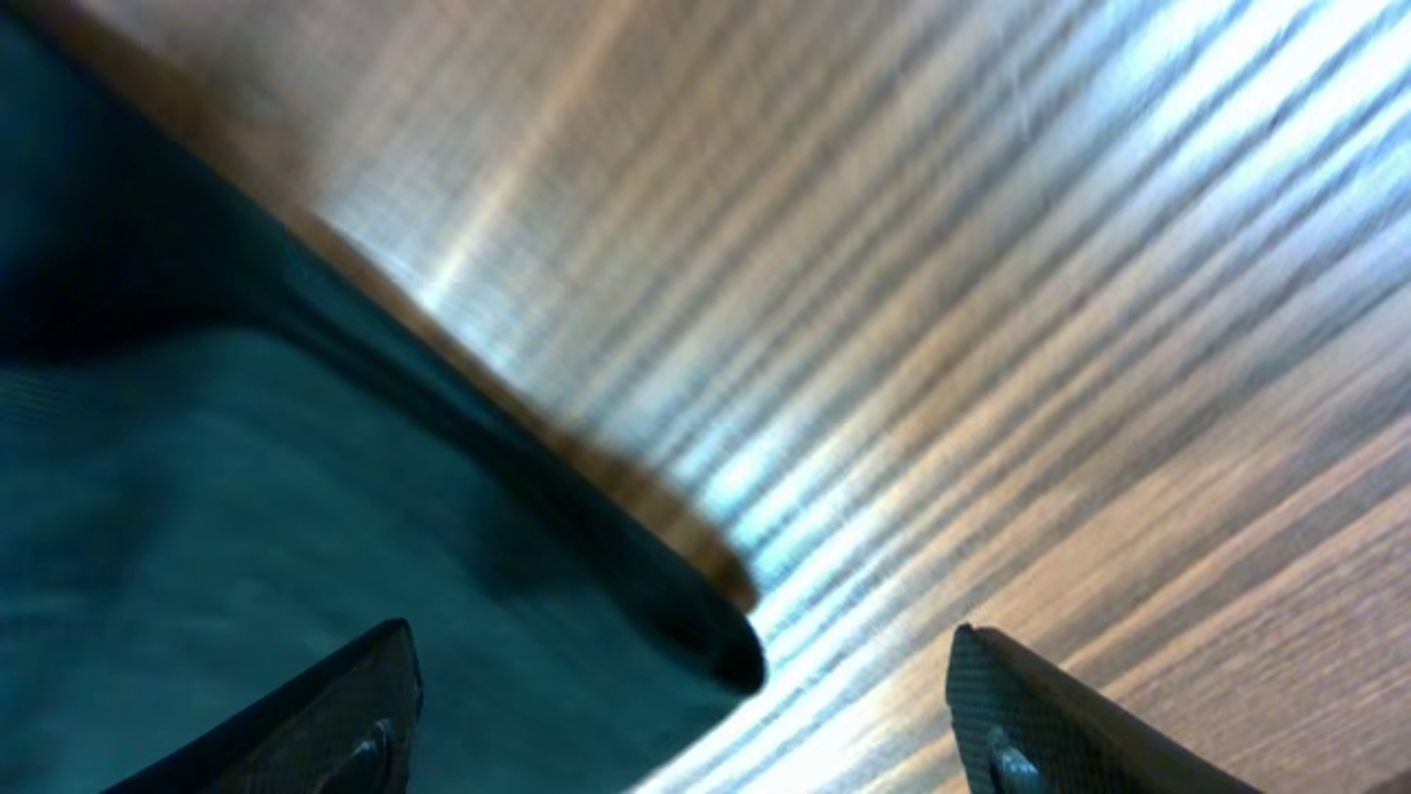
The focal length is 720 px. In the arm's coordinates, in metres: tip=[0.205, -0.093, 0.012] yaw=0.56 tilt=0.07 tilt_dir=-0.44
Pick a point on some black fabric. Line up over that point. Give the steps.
Black fabric: pixel (272, 488)
Spot straight below the gripper: (693, 534)
Gap right in the picture: about -0.064 m
Gap up in the picture: about 0.012 m
Picture right, in the arm's axes = (cos(yaw), sin(yaw)) = (cos(0.56), sin(0.56)) = (0.847, 0.531)
Picture up, in the arm's axes = (-sin(yaw), cos(yaw)) = (-0.531, 0.847)
Move = gap right * picture right + gap up * picture up = -0.064 * (0.847, 0.531) + 0.012 * (-0.531, 0.847) = (-0.061, -0.024) m
Target = tip + move = (0.205, -0.093) + (-0.061, -0.024) = (0.144, -0.117) m
Distance to move = sqrt((-0.061)^2 + (-0.024)^2) = 0.066 m
Lined up already (within 0.02 m)? 0.066 >= 0.02, so no
